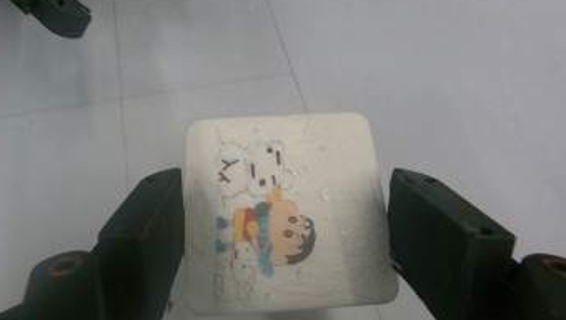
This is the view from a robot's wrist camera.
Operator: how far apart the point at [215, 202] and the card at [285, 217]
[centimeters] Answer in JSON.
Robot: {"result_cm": 1.8}
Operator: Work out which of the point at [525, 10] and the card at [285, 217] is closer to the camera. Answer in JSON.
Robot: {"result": "card at [285, 217]"}
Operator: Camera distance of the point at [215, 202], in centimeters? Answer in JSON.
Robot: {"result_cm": 8.8}
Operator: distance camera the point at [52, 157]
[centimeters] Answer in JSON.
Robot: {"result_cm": 16.3}
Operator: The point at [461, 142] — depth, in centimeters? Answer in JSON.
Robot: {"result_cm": 18.9}
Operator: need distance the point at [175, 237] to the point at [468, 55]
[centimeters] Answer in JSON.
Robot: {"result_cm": 20.6}
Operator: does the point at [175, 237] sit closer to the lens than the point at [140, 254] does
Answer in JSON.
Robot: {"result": false}
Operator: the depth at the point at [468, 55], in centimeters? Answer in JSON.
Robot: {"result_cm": 22.0}
